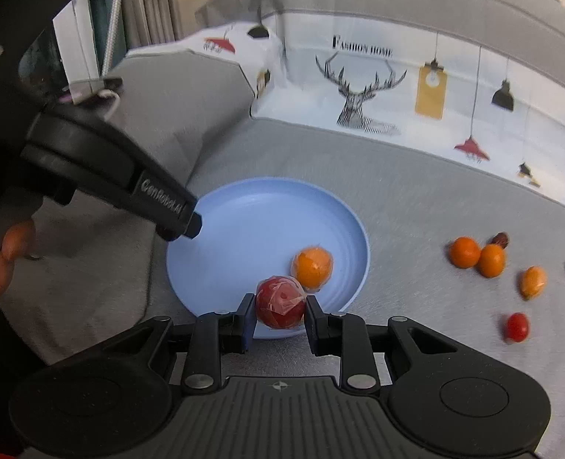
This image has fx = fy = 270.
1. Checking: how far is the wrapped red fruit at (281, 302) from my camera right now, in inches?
Roughly 5.0 in.
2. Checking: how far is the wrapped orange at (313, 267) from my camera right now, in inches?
Roughly 9.1 in.
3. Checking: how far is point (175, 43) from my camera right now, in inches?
Roughly 15.6 in.
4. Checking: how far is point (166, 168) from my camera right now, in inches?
Roughly 11.5 in.
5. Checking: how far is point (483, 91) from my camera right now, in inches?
Roughly 15.5 in.
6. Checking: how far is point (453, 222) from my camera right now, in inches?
Roughly 12.1 in.
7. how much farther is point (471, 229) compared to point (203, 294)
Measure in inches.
Point (471, 229) is farther by 2.2 in.
